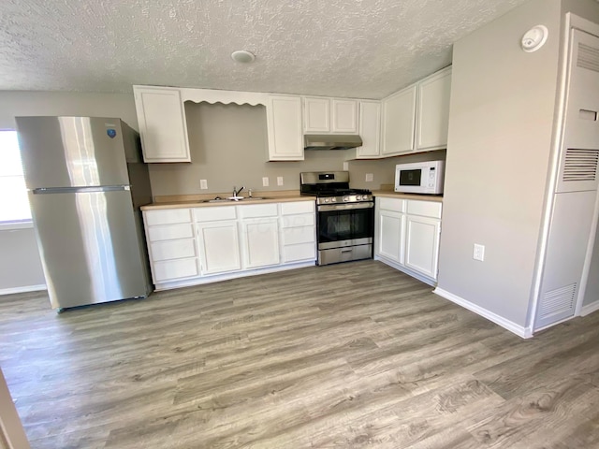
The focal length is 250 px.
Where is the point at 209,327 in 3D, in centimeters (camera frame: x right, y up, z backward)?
(-74, -84, -206)

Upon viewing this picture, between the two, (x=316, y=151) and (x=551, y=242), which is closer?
(x=551, y=242)

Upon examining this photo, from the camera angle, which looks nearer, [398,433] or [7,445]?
[7,445]

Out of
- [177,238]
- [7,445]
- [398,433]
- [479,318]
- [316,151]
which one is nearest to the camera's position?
[7,445]

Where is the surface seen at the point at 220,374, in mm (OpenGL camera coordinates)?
(-488, -926, -1555)

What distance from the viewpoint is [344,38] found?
6.35 feet

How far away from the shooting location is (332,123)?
3383 mm

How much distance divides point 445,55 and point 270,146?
1989mm

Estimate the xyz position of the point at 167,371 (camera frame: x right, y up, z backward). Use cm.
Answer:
(-84, -93, -159)

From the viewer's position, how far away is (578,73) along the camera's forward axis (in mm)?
1538

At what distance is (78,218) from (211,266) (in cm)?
130

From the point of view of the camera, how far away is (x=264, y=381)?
1.49 meters

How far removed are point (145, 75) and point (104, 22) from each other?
2.77 ft

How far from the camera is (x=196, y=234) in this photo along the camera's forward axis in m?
2.82

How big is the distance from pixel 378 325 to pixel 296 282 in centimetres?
113

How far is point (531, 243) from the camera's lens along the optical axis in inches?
66.9

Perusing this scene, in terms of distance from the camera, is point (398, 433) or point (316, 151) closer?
point (398, 433)

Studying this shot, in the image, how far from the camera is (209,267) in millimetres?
2920

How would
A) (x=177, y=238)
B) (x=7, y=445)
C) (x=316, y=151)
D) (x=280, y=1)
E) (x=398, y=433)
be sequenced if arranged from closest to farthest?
(x=7, y=445)
(x=398, y=433)
(x=280, y=1)
(x=177, y=238)
(x=316, y=151)

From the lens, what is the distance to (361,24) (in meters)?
1.77

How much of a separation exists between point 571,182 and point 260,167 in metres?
2.99

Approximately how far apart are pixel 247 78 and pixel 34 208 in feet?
7.60

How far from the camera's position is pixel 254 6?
1.55 meters
